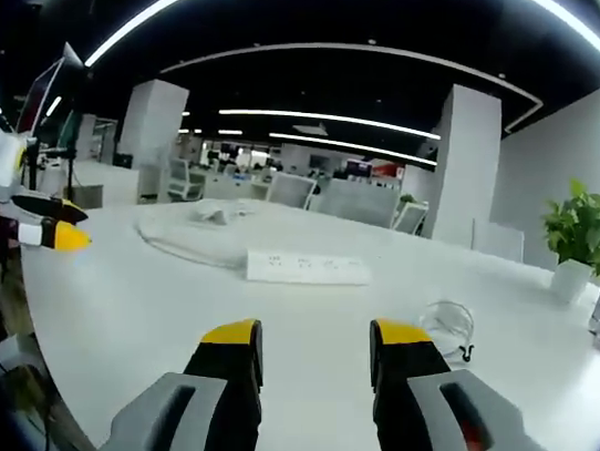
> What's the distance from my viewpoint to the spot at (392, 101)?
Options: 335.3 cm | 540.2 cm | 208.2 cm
335.3 cm
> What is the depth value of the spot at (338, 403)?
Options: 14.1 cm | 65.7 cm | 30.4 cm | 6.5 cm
14.1 cm
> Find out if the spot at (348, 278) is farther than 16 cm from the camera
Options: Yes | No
Yes
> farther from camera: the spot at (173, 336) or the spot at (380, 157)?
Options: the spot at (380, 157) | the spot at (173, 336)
the spot at (380, 157)
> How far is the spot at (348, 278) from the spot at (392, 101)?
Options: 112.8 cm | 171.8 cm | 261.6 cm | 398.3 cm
398.3 cm
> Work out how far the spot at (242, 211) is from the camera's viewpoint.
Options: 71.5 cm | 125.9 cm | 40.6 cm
71.5 cm
